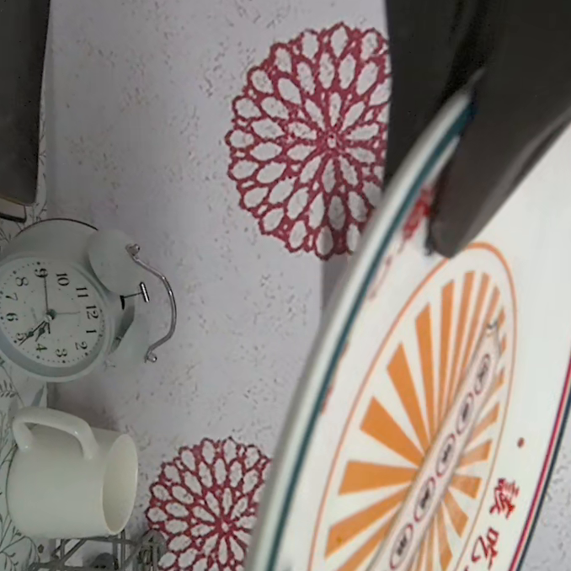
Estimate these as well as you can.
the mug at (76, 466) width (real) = 11 cm
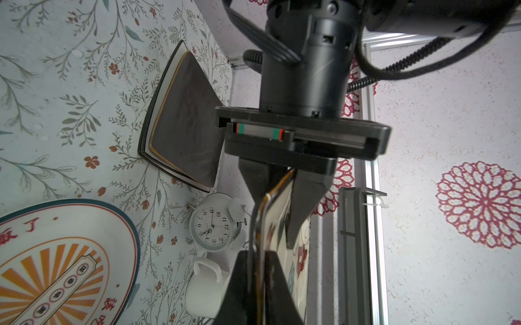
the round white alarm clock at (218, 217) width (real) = 13 cm
